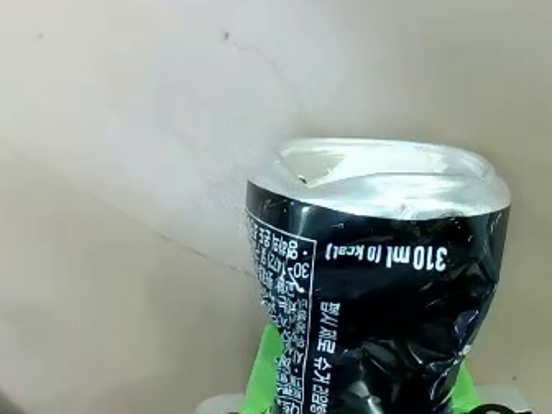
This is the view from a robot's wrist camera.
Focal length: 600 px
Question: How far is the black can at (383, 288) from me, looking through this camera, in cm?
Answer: The black can at (383, 288) sits about 10.4 cm away.

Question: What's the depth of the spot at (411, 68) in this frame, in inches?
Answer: Roughly 5.8 in from the viewpoint.

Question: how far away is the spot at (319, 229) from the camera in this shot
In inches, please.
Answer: Approximately 4.1 in.

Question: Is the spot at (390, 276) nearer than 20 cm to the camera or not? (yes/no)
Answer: yes

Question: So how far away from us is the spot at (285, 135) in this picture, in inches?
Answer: That's 6.1 in.

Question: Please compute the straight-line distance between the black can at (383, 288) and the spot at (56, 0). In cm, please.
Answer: Just about 11.7 cm.

